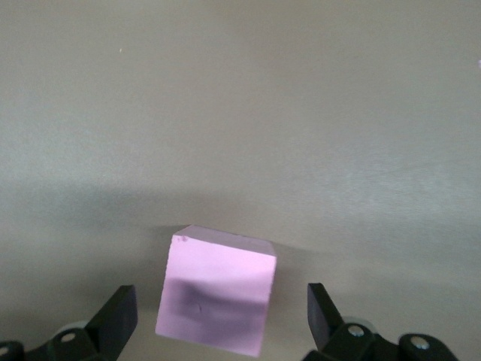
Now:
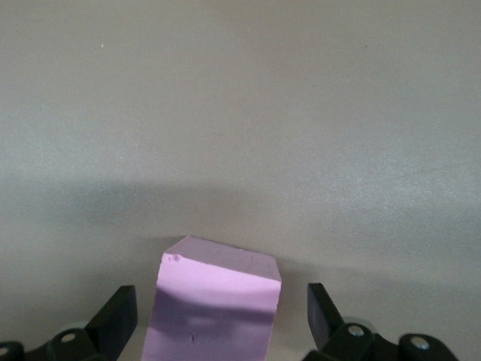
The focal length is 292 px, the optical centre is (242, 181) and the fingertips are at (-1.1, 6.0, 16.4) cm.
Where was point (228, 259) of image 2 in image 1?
[229, 241]
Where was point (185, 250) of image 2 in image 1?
[191, 233]
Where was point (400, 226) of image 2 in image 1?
[385, 217]
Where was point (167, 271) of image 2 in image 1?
[176, 250]
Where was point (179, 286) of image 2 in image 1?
[188, 263]
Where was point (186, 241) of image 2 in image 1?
[190, 228]
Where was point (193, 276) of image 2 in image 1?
[199, 254]
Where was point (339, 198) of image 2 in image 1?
[330, 191]
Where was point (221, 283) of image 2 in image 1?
[223, 259]
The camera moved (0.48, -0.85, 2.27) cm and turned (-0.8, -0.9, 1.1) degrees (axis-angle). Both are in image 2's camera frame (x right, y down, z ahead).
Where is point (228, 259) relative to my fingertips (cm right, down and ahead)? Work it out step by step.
In image 1: (229, 241)
Lens distortion: small
Corrected for the turn = (229, 241) rotated by (0.8, 0.9, -1.1) degrees = (235, 237)
Shift in y = 237 − 259 = -22 px
Pixels from centre = 237 − 181 = 56 px
Depth = (focal length × move down − pixels from centre × move ahead) / shift = (292 × (-0.85) − 56 × 2.27) / (-22) = (-248.2 − 127.12) / (-22) = -375.32 / (-22) = 17.1 cm
Right of the camera = (x − centre x) × depth / focal length = (228 − 242) × 17.1 / 292 = -0.8 cm
Down from the camera = (y − centre y) × depth / focal length = (259 − 181) × 17.1 / 292 = 4.6 cm
From the fingertips = (right, down, depth) − fingertips = (-0.8, 4.6, 17.1) − (-1.1, 6.0, 16.4) = (0.3, -1.4, 0.7) cm
Between the fingers? maybe
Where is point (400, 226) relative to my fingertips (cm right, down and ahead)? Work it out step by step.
In image 1: (385, 217)
Lens distortion: small, but there's too little parallax to triangulate reliably
Estimated depth ≈ 20.1 cm
Right of the camera = (x − centre x) × depth / focal length = (400 − 242) × 20.1 / 292 = 10.9 cm
Down from the camera = (y − centre y) × depth / focal length = (226 − 181) × 20.1 / 292 = 3.1 cm
From the fingertips = (right, down, depth) − fingertips = (10.9, 3.1, 20.1) − (-1.1, 6.0, 16.4) = (12.0, -2.9, 3.7) cm
Between the fingers? no
